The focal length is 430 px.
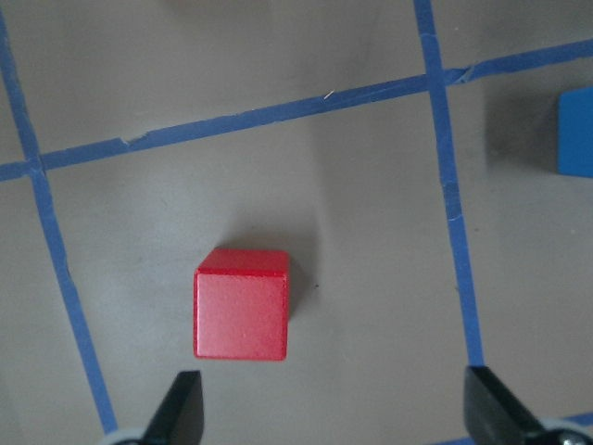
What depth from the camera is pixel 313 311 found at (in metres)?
0.277

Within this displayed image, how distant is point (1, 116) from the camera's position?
254mm

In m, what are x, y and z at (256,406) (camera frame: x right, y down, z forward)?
(-0.028, 0.122, 0.287)

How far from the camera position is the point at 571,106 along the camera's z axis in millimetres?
245

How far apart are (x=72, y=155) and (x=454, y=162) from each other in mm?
230

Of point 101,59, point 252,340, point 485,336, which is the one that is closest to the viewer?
point 252,340

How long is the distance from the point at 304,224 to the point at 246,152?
0.056 metres

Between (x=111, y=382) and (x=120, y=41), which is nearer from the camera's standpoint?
(x=120, y=41)

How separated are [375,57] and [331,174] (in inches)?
2.85

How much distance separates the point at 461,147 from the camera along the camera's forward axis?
0.260 meters

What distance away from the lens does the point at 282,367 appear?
0.283 m

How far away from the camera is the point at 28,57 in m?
0.249

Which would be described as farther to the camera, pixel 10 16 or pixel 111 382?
pixel 111 382

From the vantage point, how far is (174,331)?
10.93 inches

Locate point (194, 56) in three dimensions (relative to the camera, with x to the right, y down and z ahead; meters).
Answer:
(-0.061, -0.097, 0.250)

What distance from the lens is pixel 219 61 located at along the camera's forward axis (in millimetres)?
251

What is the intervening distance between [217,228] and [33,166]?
11.6cm

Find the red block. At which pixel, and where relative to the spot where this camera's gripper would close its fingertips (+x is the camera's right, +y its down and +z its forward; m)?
[242, 311], offset (-0.041, -0.011, 0.067)
